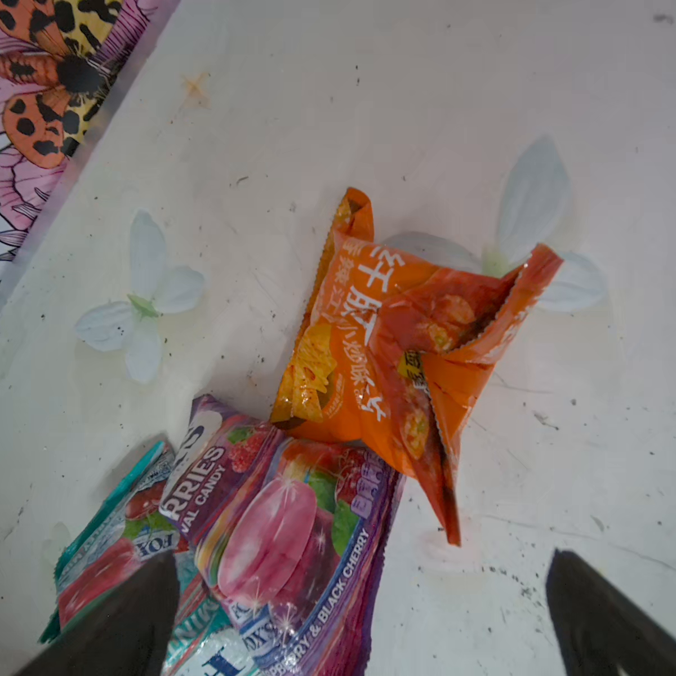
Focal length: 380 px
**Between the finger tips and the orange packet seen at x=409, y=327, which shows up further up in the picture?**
The orange packet seen at x=409, y=327.

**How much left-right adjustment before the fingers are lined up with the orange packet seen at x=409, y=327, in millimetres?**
Right: 19 millimetres.

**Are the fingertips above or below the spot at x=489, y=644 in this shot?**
Above.

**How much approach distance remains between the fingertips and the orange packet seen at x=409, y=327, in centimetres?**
6.6 centimetres.

